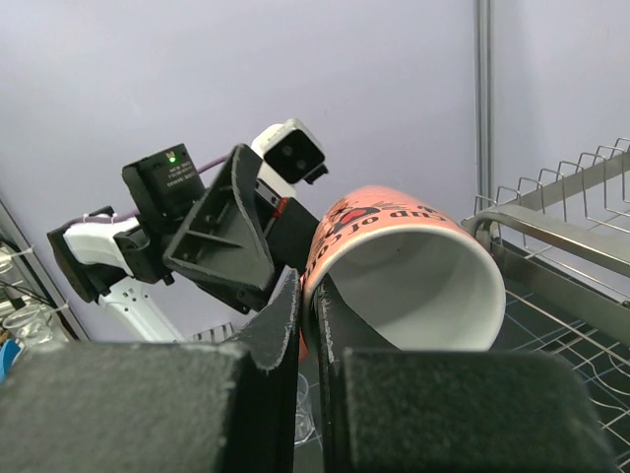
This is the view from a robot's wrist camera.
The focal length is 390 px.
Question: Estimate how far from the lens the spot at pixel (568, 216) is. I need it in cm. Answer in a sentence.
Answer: It's about 79.3 cm away.

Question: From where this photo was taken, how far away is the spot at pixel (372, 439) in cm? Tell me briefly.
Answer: Roughly 3.7 cm.

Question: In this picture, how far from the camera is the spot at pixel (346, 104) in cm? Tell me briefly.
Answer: Close to 81.7 cm.

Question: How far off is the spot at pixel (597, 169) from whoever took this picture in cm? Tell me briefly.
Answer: About 44.8 cm from the camera.

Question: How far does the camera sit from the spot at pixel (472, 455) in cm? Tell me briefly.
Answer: About 2.9 cm from the camera.

